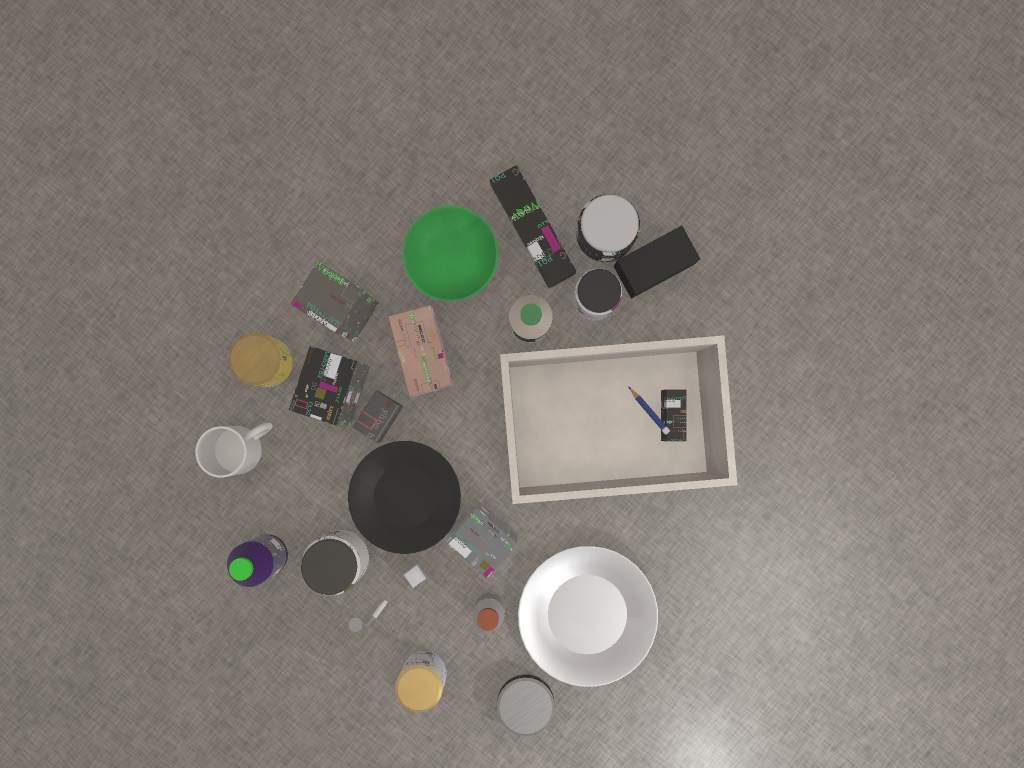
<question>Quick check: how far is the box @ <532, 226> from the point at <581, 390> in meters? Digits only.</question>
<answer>0.25</answer>
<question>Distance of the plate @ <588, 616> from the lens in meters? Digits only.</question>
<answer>2.01</answer>
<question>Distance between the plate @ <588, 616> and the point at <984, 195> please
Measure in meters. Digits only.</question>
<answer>0.86</answer>
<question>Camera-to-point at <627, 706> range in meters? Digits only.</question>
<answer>2.01</answer>
